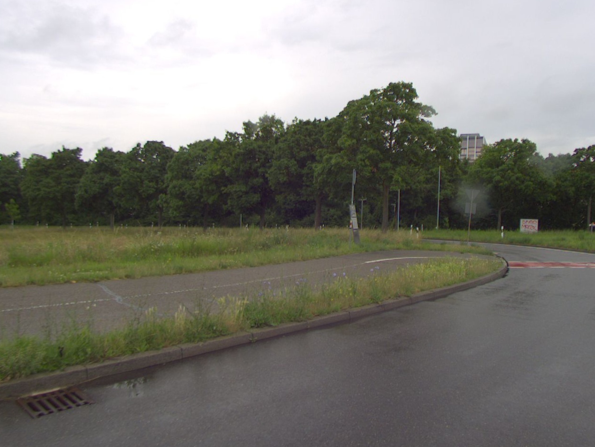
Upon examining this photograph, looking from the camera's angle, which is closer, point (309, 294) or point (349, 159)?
point (309, 294)

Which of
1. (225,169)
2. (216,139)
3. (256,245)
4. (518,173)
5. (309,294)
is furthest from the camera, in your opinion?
(518,173)

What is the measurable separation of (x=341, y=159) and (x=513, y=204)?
172 ft

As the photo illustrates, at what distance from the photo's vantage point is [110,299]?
7.04 metres

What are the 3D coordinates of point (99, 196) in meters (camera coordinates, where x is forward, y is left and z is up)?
(74.96, 31.78, 4.23)

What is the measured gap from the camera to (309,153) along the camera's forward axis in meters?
40.8

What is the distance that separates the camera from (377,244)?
72.0 feet

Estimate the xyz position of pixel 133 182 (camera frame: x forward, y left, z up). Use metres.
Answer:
(68.84, 24.14, 5.73)

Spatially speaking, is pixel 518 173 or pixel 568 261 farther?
pixel 518 173

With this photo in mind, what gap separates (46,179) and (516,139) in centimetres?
7304

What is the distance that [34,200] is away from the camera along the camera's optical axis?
254 ft

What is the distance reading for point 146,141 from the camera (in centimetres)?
7010

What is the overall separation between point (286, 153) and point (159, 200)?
23478 mm

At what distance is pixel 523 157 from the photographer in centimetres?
6242

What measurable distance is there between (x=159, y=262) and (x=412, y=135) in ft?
70.0

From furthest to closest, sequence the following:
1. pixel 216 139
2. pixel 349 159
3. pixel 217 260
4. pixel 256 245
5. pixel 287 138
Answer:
pixel 216 139 > pixel 287 138 > pixel 349 159 > pixel 256 245 > pixel 217 260

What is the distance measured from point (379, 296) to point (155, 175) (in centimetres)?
6236

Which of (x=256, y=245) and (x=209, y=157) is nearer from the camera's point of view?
(x=256, y=245)

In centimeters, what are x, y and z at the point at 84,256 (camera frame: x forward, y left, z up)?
(1161, 527, -79)

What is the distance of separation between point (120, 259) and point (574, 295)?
33.4ft

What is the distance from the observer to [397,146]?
36.1m

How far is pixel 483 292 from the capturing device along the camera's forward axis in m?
9.92

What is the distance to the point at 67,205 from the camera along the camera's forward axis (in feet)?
254
